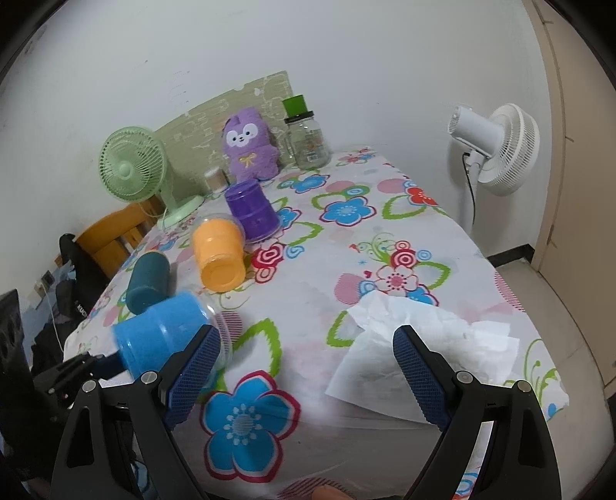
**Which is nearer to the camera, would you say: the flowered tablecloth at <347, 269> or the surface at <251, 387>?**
The surface at <251, 387> is the nearer one.

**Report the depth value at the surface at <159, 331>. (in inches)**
Estimated at 5.5 inches.

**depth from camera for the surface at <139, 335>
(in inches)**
Close to 5.2 inches.

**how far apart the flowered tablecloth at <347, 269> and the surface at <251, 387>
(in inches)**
That's roughly 5.7 inches.

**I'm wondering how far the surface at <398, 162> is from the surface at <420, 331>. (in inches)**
Just about 26.0 inches.

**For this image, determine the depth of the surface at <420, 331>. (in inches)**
Depth: 6.1 inches.

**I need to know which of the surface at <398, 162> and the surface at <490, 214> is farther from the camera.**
The surface at <490, 214> is further away.

